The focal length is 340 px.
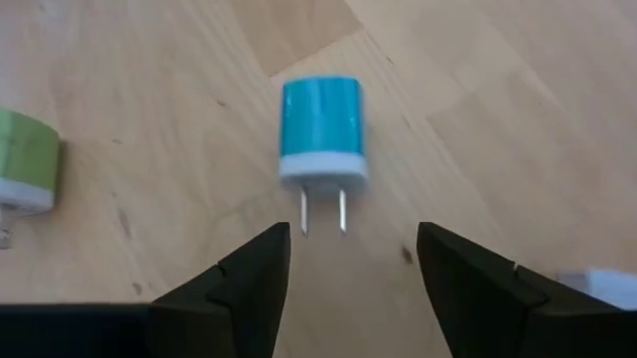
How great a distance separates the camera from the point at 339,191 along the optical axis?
4.96 inches

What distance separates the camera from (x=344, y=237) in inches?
4.98

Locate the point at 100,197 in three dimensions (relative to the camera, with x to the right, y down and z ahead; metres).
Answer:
(-0.093, 0.008, 0.144)

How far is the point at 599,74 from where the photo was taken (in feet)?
0.431

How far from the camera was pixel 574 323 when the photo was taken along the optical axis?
4.8cm

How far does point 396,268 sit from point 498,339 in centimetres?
5.6

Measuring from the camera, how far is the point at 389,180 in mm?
130

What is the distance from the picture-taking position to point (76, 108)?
0.519ft

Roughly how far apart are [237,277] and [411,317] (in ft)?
0.241

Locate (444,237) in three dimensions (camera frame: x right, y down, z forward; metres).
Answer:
(0.034, 0.016, 0.092)

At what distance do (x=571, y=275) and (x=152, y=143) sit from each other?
16.8cm

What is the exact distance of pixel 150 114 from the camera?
0.152 metres

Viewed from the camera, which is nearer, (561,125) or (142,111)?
(561,125)

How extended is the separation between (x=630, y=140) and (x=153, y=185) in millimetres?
186

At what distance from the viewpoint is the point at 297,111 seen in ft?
0.365

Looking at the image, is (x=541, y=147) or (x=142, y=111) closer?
(x=541, y=147)

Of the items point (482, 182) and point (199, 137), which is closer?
point (482, 182)
